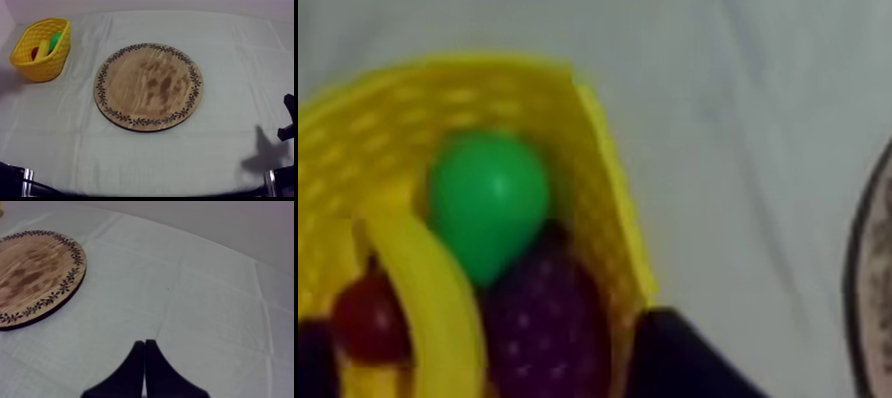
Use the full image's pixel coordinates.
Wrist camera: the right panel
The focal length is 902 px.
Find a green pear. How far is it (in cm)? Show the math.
Location: (486, 203)
Endpoints: (439, 238), (534, 150)
Size in pixels = √((534 - 439)² + (238 - 150)²) = 129 px
Actual size ≈ 7.0 cm
Depth = focal length · actual size / size in pixels = 902 · 7.0 / 129 = 48.9 cm
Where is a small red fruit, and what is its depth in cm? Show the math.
Location: (366, 315)
Endpoints: (356, 283), (379, 366)
Size in pixels = √((379 - 356)² + (366 - 283)²) = 86 px
Actual size ≈ 4.8 cm
Depth = focal length · actual size / size in pixels = 902 · 4.8 / 86 = 50.3 cm
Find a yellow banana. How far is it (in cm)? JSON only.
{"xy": [428, 325], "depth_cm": 45.6}
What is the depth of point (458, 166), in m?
0.482
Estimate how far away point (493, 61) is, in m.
0.463
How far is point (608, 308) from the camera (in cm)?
44.9
